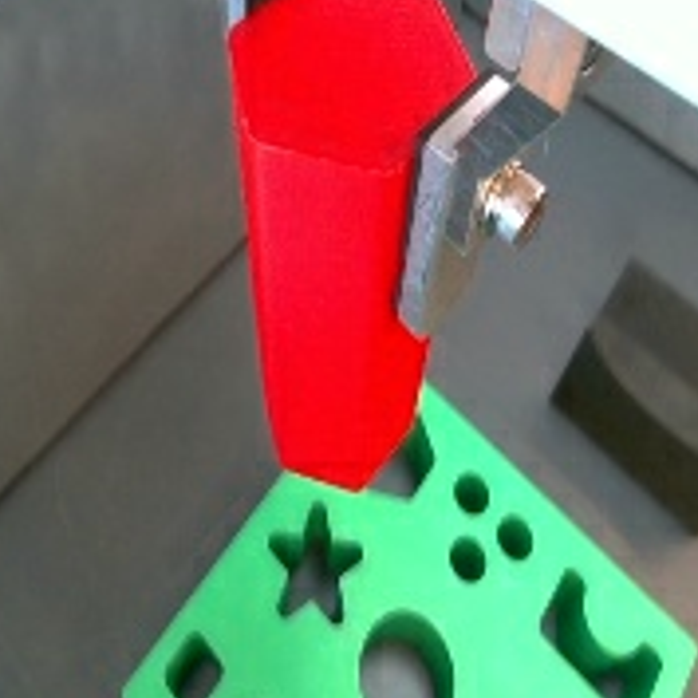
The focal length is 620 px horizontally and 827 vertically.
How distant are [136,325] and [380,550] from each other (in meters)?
0.232

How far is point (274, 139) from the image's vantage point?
11.6cm

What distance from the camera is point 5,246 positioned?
0.398 metres

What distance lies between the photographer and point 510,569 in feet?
1.235

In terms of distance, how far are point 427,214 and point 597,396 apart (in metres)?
0.367

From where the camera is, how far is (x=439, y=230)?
118mm

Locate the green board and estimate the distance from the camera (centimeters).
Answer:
(242, 684), 33.9 centimeters

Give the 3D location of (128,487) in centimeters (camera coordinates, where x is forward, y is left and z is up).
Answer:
(43.0, 15.7, -7.4)

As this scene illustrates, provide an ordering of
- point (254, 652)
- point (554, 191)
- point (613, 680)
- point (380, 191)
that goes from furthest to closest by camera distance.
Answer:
point (554, 191)
point (613, 680)
point (254, 652)
point (380, 191)

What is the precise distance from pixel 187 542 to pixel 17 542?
11.7 cm

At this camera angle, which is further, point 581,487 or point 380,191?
point 581,487

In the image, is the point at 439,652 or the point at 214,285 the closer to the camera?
the point at 439,652

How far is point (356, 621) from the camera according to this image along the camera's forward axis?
35.8 cm

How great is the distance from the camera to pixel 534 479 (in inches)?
17.92

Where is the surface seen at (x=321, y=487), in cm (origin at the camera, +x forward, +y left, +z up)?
(38.8, 1.8, -6.5)

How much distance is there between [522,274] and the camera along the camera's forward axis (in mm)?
531

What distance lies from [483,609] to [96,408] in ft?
0.961

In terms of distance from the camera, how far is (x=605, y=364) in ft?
1.389
